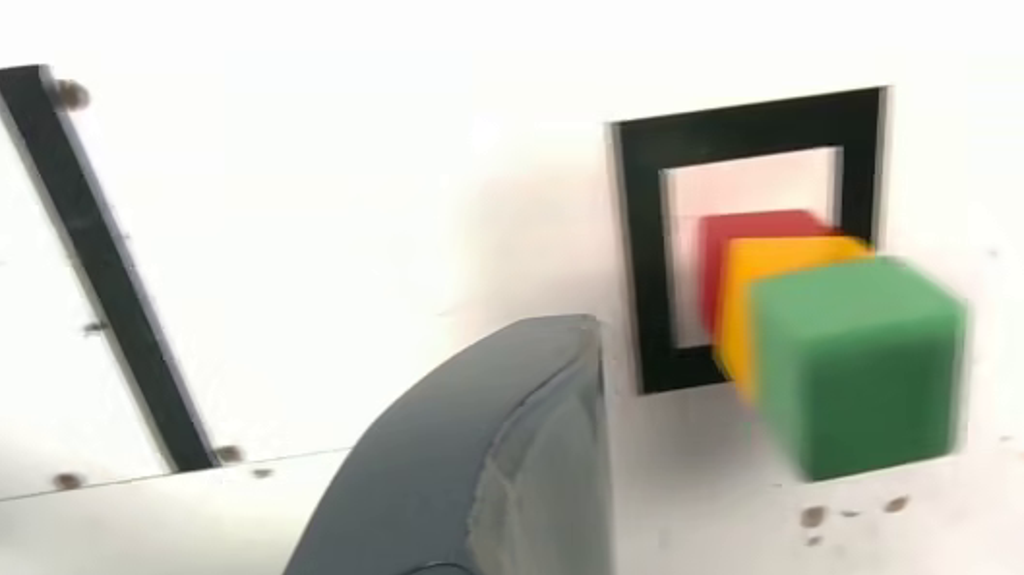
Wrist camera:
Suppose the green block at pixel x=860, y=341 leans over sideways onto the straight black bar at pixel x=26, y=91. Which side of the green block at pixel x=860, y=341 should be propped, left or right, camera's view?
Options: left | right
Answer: left
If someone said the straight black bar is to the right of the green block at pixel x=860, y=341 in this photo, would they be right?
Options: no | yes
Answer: no
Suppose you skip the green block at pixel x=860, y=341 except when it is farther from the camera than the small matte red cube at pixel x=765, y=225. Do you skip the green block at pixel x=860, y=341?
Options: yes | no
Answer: yes
